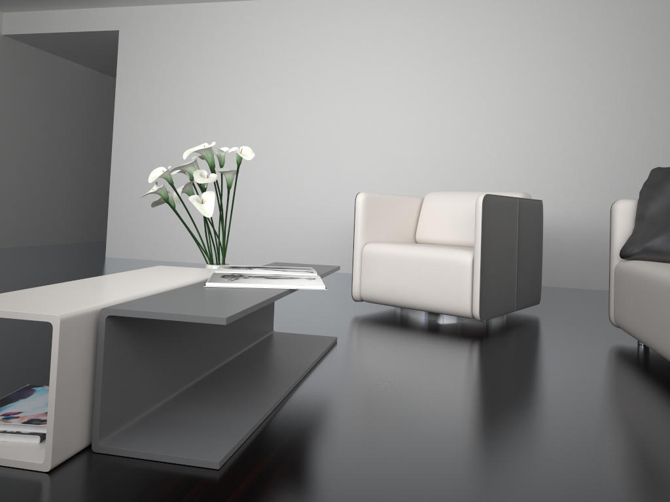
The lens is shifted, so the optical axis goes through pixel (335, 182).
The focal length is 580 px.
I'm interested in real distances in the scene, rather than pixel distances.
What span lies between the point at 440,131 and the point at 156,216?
2.80 meters

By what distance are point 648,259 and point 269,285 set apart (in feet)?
5.85

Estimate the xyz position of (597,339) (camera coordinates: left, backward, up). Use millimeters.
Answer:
(-1217, -2675, -733)

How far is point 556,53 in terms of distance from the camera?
478cm

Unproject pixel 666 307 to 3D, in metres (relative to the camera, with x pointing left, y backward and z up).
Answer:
(-1.17, -2.03, -0.44)

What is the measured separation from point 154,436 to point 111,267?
380cm

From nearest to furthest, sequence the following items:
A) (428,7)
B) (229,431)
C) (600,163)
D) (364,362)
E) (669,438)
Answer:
(229,431) → (669,438) → (364,362) → (600,163) → (428,7)

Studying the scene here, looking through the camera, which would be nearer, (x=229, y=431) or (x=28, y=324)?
(x=229, y=431)

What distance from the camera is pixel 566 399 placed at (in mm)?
1771

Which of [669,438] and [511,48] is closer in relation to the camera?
[669,438]

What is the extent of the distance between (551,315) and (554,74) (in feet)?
7.50

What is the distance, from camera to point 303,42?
5.30m

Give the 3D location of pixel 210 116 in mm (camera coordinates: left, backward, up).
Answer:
(1185, -5476, 621)

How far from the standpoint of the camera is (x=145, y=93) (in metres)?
5.65

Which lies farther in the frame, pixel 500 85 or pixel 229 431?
pixel 500 85

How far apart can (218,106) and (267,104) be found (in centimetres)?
49

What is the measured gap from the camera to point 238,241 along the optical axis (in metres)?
5.34

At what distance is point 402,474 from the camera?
3.99 ft

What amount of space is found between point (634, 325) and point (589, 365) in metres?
0.33

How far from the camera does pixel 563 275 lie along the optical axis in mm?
4663

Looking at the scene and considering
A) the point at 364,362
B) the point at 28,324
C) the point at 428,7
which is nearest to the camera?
the point at 364,362

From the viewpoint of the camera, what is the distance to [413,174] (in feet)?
16.4

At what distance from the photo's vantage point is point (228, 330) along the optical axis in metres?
1.98
